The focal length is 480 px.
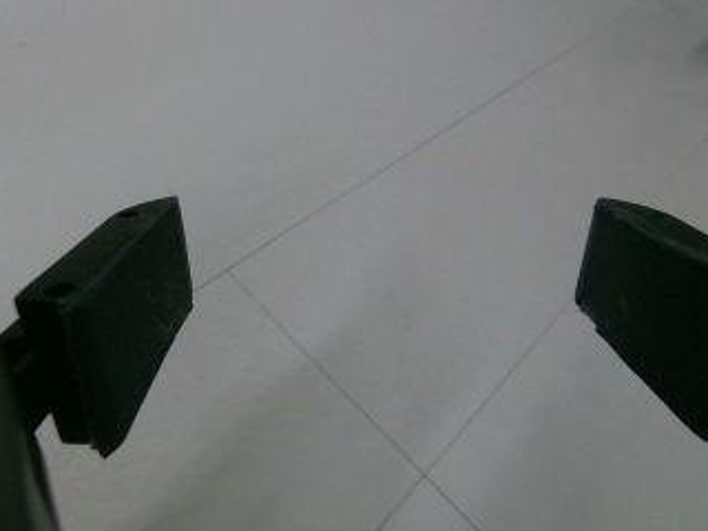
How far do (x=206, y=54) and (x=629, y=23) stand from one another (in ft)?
0.932

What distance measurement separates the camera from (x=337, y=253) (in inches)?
7.04

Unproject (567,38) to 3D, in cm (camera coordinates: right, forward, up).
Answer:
(13.5, 30.1, 14.3)

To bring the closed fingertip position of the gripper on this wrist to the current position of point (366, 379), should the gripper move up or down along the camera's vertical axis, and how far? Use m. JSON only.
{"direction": "down", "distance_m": 0.041}

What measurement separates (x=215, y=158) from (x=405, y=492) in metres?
0.144

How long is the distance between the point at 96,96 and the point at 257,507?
0.184 m

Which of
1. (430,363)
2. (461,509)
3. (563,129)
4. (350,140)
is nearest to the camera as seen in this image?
(461,509)

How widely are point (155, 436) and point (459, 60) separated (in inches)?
9.40

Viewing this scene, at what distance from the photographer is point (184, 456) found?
0.130 metres

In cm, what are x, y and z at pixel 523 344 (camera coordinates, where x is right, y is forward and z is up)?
(5.9, 16.9, -2.8)

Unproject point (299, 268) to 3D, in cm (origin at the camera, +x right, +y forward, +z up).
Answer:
(-1.9, 17.2, -0.1)

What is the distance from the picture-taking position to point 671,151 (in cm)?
25.0

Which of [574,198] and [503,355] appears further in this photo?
[574,198]

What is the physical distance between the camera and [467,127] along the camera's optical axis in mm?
234

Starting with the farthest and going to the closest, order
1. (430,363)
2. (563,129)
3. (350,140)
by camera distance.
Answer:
(563,129) > (350,140) > (430,363)

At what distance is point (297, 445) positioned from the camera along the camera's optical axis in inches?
5.38

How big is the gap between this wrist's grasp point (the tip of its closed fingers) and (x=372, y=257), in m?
0.072

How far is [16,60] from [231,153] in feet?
0.373

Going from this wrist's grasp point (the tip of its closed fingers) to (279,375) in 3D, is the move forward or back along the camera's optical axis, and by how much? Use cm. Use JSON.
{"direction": "forward", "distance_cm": 4.1}

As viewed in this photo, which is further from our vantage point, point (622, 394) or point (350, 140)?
point (350, 140)

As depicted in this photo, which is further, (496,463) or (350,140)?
(350,140)

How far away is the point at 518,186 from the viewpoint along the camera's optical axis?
0.216 metres

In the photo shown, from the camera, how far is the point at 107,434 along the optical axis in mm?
71

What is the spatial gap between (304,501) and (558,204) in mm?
162

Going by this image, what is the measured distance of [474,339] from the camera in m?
0.167

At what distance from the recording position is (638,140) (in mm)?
251

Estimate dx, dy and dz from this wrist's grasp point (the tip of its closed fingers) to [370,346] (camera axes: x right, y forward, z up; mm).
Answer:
(1, 51, -31)
